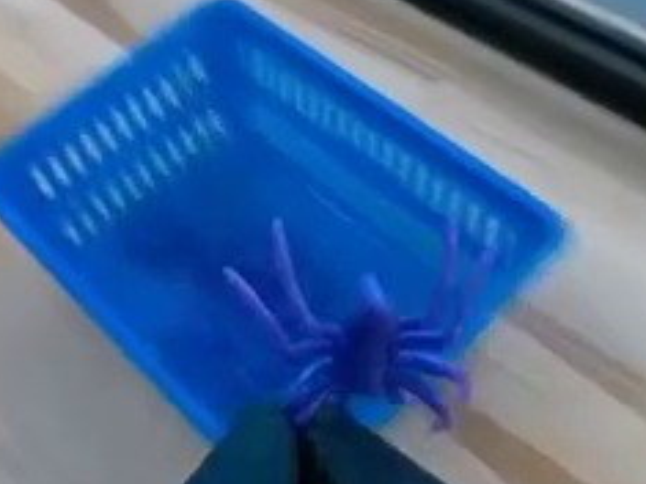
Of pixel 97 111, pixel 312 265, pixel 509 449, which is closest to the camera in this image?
pixel 509 449

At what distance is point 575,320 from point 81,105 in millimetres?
179

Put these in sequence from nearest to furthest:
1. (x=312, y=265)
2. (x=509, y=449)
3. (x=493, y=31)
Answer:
(x=509, y=449) → (x=312, y=265) → (x=493, y=31)

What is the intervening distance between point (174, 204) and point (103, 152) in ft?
0.126

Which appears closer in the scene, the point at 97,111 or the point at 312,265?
the point at 97,111

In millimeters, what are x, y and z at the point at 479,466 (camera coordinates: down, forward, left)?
(69, 278, -47)

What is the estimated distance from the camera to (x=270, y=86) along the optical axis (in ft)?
1.069

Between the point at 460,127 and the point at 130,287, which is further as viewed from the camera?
the point at 460,127

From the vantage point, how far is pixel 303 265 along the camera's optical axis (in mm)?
323

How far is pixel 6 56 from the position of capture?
1.300ft

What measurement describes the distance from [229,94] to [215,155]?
25 millimetres

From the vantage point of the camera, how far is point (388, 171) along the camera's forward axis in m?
0.301

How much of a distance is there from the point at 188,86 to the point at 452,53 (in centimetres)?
11.5

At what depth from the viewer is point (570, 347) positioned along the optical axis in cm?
29.9

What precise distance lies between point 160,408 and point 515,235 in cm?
12.6

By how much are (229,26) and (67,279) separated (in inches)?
4.50

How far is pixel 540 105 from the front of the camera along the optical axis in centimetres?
35.8

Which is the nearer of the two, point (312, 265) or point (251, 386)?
point (251, 386)

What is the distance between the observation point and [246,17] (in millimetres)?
313

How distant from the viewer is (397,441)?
0.283m

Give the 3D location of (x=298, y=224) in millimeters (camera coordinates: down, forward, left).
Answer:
(-6, 331, 10)

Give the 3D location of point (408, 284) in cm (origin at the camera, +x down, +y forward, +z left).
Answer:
(1.5, 31.0, -2.8)

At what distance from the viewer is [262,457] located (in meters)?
0.085
